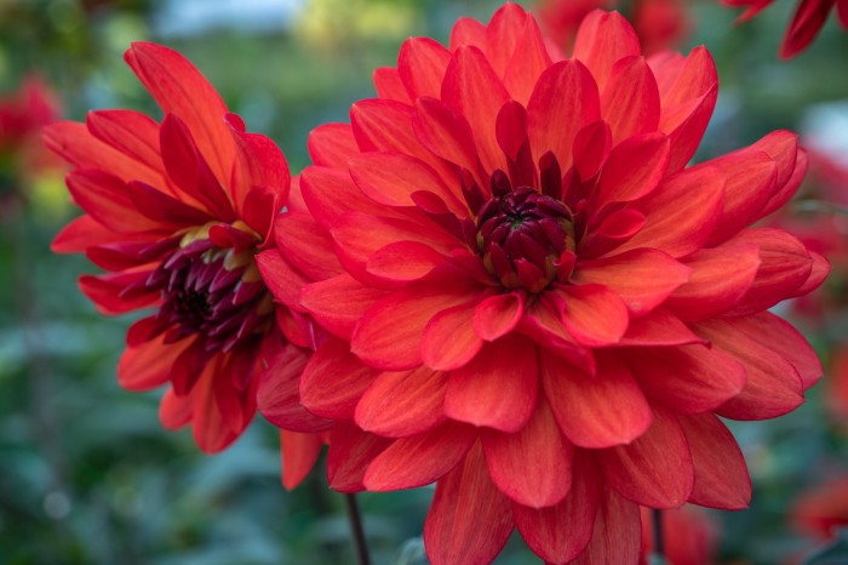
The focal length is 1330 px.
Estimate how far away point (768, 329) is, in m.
0.29
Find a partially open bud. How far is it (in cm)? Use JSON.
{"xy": [523, 237], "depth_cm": 29.6}
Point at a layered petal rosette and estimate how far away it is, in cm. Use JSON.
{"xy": [183, 246], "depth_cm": 31.7}
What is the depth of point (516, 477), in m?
0.27
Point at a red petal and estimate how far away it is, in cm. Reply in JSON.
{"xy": [187, 101], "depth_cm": 30.9}
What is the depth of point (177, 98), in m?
0.31
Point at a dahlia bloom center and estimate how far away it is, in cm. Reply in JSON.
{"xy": [213, 287], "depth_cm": 30.4}
